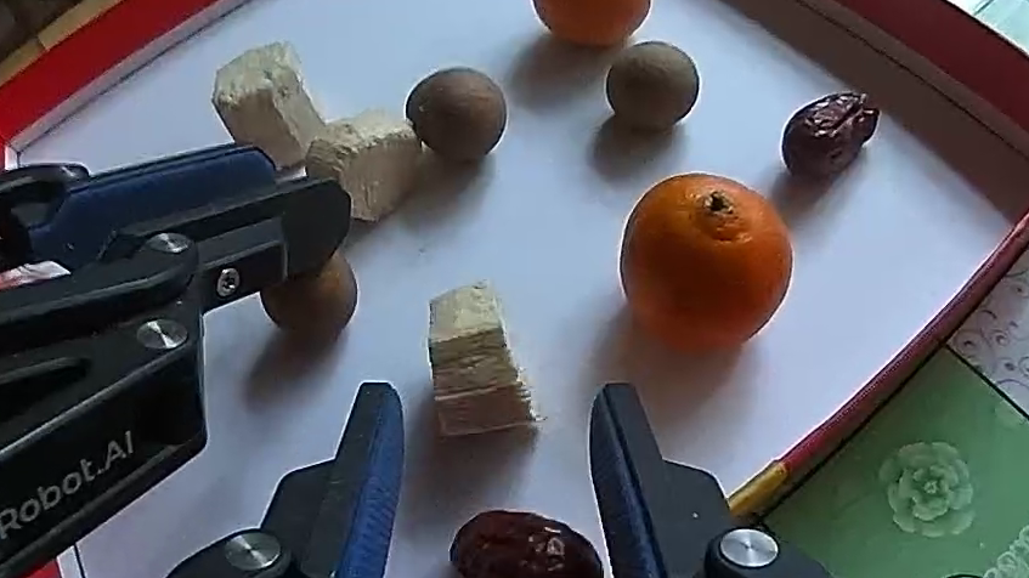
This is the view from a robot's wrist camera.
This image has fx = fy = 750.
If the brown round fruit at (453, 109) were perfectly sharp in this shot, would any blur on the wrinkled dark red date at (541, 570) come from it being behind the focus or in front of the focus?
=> In front of the focus
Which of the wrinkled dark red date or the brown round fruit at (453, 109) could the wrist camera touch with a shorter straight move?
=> The wrinkled dark red date
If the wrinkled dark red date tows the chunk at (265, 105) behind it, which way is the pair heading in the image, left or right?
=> Right
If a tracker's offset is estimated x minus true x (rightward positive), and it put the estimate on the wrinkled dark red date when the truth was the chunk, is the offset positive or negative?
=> Positive
